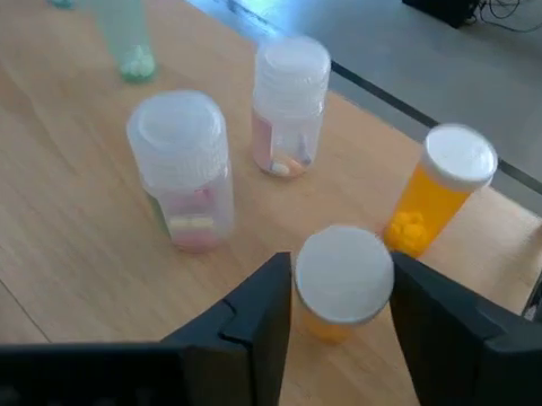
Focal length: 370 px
Q1. What's the white cap near 343,263's width in centimeters? Format: JSON
A1. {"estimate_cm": 2.5}

Q2. Can you estimate how far the white cap near 343,263 is from the translucent orange bottle near 454,170 in centimeters? Format: JSON
A2. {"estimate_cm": 5.7}

Q3. Tell which is farther away: the white cap near 343,263 or the translucent orange bottle near 454,170. Format: JSON
A3. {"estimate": "translucent orange bottle"}

